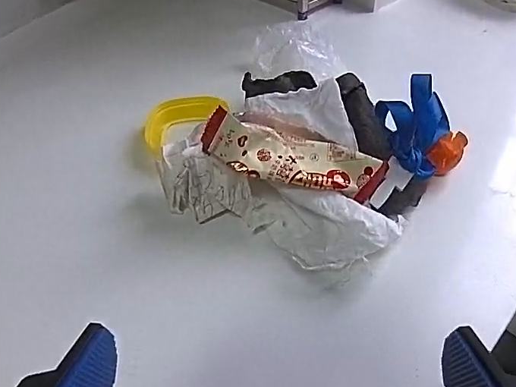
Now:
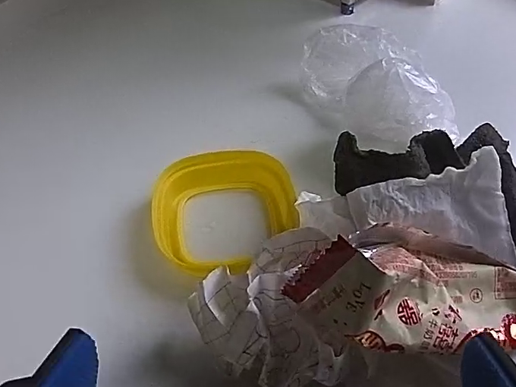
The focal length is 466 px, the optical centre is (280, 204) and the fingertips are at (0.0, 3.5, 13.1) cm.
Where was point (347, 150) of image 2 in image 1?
[247, 81]
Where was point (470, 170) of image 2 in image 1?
[318, 90]
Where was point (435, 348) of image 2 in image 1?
[278, 176]
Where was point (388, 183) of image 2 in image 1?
[264, 95]
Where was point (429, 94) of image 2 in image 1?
[320, 59]
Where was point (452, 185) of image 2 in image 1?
[309, 100]
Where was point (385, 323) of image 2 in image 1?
[248, 158]
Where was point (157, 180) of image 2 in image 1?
[150, 112]
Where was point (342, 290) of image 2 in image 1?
[222, 134]
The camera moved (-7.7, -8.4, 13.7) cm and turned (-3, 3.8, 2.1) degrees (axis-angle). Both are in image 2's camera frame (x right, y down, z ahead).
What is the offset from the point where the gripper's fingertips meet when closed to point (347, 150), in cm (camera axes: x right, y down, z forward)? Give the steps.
In image 1: (247, 81)
Lens distortion: small
With the camera's turn undone = (247, 81) rotated by (3, -3.8, -2.1) degrees = (210, 55)
Disparity in x = 210 - 347 = -137 px
Pixels from centre = 210 - 280 = -70 px
Depth = (focal length * move right - pixels from centre * move ahead) / disparity = (466 * (-7.7) - (-70) * 13.7) / (-137) = (-3588.2 - (-959)) / (-137) = -2629.2 / (-137) = 19.2 cm
Right of the camera = (x - centre x) * depth / focal length = (347 - 280) * 19.2 / 466 = 2.8 cm
Down from the camera = (y - centre y) * depth / focal length = (150 - 204) * 19.2 / 466 = -2.2 cm
Offset = (right, down, depth) - fingertips = (2.8, -2.2, 19.2) - (0.0, 3.5, 13.1) = (2.8, -5.7, 6.1) cm
Is that point where the fingertips would close? no
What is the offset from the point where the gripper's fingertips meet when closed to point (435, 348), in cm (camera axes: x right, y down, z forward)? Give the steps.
In image 1: (278, 176)
Lens distortion: significant, but it mostly cancels in the depth
With the camera's turn undone = (278, 176) rotated by (3, -3.8, -2.1) degrees = (245, 152)
Disparity in y = 152 - 348 = -196 px
Pixels from centre = 152 - 204 = -52 px
Depth = (focal length * move down - pixels from centre * move ahead) / disparity = (466 * (-8.4) - (-52) * 13.7) / (-196) = (-3914.4 - (-712.4)) / (-196) = -3202 / (-196) = 16.3 cm
Right of the camera ≈ 5.9 cm
Down from the camera ≈ 5.4 cm
Offset = (right, down, depth) - fingertips = (5.9, 5.4, 16.3) - (0.0, 3.5, 13.1) = (5.9, 1.9, 3.2) cm
Is that point where the fingertips would close? no
